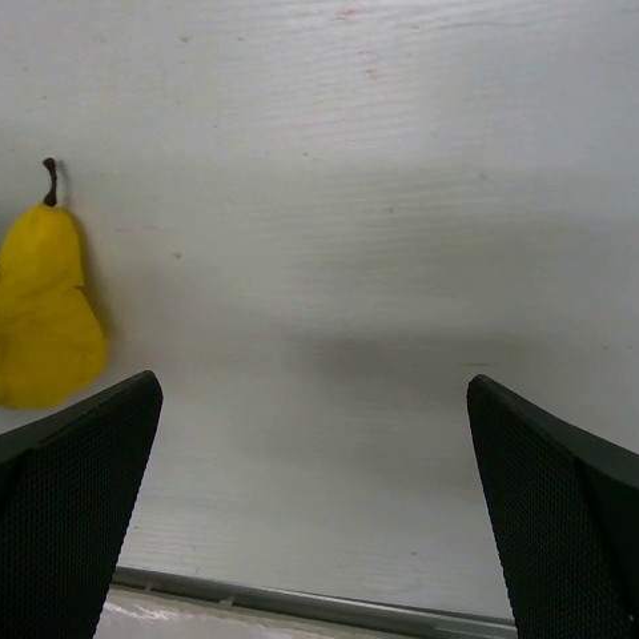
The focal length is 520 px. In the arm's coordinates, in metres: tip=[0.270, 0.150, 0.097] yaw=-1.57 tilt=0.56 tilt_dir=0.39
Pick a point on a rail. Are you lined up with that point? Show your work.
Rail: at (309, 606)
Going straight down, the gripper lands at: (366, 294)
Gap right in the picture ≈ -0.030 m
Gap up in the picture ≈ -0.203 m
Picture right, in the arm's axes = (cos(yaw), sin(yaw)) = (cos(-1.57), sin(-1.57)) = (0.001, -1.000)
Picture up, in the arm's axes = (-sin(yaw), cos(yaw)) = (1.000, 0.001)
Move = gap right * picture right + gap up * picture up = -0.030 * (0.001, -1.000) + (-0.203) * (1.000, 0.001) = (-0.203, 0.030) m
New position = tip + move = (0.270, 0.150) + (-0.203, 0.030) = (0.067, 0.180) m
Length of the move = sqrt((-0.203)^2 + 0.030^2) = 0.205 m
Lined up (within 0.02 m)? 0.205 >= 0.02, so no
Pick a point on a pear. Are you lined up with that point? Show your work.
Pear: at (25, 321)
Going straight down, the gripper lands at: (366, 294)
Gap right in the picture ≈ -0.138 m
Gap up in the picture ≈ -0.008 m
Picture right, in the arm's axes = (cos(yaw), sin(yaw)) = (cos(-1.57), sin(-1.57)) = (0.001, -1.000)
Picture up, in the arm's axes = (-sin(yaw), cos(yaw)) = (1.000, 0.001)
Move = gap right * picture right + gap up * picture up = -0.138 * (0.001, -1.000) + (-0.008) * (1.000, 0.001) = (-0.008, 0.138) m
New position = tip + move = (0.270, 0.150) + (-0.008, 0.138) = (0.262, 0.288) m
Length of the move = sqrt((-0.008)^2 + 0.138^2) = 0.138 m
Lined up (within 0.02 m)? 0.138 >= 0.02, so no
